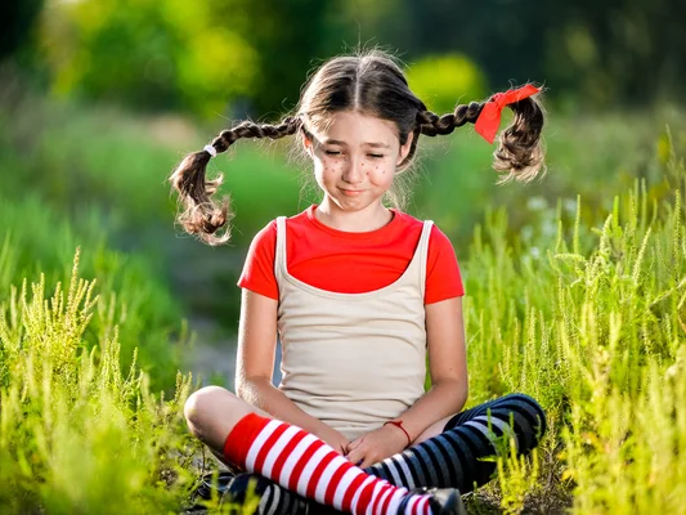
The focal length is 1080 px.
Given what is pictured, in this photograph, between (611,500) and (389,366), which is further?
(389,366)

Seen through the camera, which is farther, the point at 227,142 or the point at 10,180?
the point at 10,180

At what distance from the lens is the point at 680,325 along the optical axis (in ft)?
9.60

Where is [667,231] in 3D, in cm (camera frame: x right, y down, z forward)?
(96, -8, 318)

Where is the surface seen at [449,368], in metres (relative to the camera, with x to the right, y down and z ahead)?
(0.29, 0.31, 2.97)

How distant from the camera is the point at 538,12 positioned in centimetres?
4238

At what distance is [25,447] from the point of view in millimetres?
2484

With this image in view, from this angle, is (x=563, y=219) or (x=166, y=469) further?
(x=563, y=219)

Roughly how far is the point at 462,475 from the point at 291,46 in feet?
93.0

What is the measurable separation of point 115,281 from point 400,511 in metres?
3.23

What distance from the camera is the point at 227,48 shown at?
32.3m

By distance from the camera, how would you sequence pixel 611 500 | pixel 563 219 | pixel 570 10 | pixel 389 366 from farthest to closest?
pixel 570 10 > pixel 563 219 > pixel 389 366 > pixel 611 500

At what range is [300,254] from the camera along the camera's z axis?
301 cm

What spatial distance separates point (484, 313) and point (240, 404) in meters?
1.48

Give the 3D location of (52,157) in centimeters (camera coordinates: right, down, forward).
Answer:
(-242, -83, 904)

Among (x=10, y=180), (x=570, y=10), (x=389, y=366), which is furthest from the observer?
(x=570, y=10)

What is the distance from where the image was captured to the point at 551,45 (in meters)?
35.3

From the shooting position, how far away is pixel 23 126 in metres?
9.35

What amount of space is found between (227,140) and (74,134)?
7.51 m

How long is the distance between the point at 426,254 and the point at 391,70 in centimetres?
55

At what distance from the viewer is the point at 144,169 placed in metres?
12.0

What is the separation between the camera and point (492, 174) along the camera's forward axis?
1051 centimetres

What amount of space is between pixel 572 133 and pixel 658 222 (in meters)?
8.06
